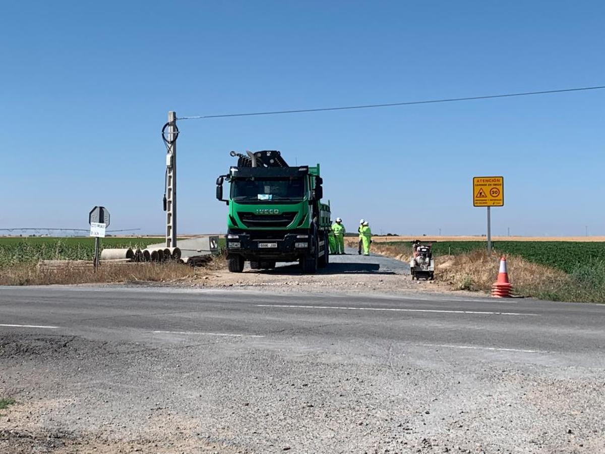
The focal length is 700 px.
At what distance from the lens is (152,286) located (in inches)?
761

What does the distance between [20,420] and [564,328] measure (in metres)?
7.83

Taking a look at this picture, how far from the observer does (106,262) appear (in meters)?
23.5

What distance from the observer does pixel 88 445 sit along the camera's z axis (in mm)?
5117

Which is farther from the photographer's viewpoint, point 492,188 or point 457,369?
point 492,188

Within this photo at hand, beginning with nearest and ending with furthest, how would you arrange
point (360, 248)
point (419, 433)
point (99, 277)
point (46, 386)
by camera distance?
point (419, 433), point (46, 386), point (99, 277), point (360, 248)

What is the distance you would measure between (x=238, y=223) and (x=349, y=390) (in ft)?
52.0

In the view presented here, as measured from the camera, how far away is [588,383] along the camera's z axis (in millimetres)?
6805

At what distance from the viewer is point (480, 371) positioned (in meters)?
7.40

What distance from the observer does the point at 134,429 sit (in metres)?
5.55

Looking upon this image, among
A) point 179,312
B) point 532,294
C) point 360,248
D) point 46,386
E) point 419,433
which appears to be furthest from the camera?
point 360,248

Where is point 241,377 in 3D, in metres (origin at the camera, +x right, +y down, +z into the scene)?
(-0.63, 1.56, 7.24)

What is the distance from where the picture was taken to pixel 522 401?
6.15 meters

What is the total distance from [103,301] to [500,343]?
28.1 feet

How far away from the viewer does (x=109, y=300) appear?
14633 millimetres

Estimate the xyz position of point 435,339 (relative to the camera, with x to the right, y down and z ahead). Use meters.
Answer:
(1.78, 1.51, 9.38)

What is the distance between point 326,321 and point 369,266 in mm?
16219

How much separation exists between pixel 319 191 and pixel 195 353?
14176mm

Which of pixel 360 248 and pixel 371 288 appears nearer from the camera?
pixel 371 288

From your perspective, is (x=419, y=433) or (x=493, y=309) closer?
(x=419, y=433)

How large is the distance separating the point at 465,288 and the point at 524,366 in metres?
11.0

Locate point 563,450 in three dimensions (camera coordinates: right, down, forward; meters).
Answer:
(1.82, 1.56, 4.88)

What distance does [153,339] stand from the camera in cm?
946
